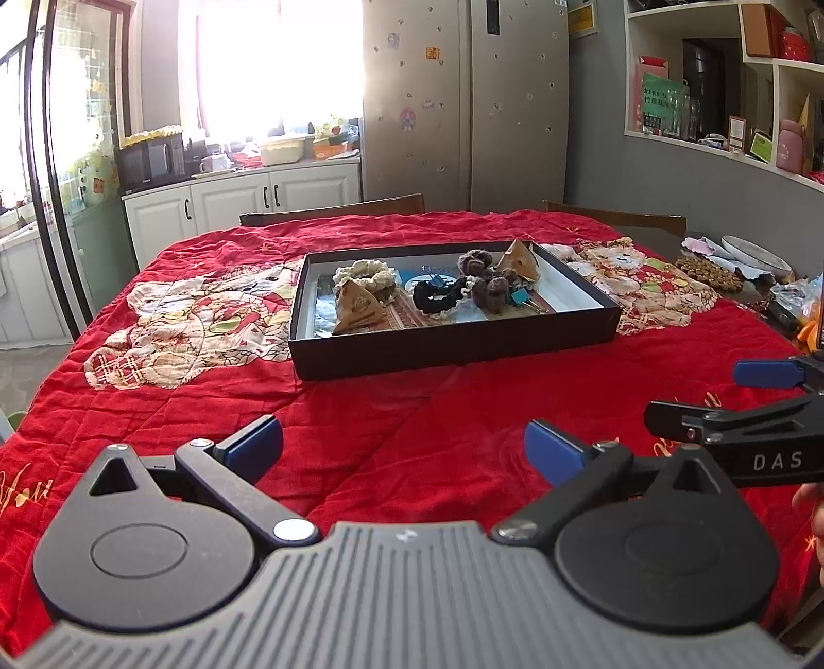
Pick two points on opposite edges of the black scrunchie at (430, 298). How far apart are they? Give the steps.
Real span ≈ 5.3 cm
Edge pixels: (413, 299), (462, 294)
Span in the image = √((462 - 413)² + (299 - 294)²) = 49 px
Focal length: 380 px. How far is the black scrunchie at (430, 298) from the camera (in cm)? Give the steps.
Distance from the camera = focal length × real span / span in the image = 380 × 5.3 / 49 = 41.1 cm
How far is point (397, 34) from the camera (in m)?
1.19
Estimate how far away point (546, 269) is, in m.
0.49
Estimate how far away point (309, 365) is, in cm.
31.2
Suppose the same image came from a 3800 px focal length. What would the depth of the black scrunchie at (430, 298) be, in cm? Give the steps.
Distance from the camera = focal length × real span / span in the image = 3800 × 5.3 / 49 = 411.0 cm
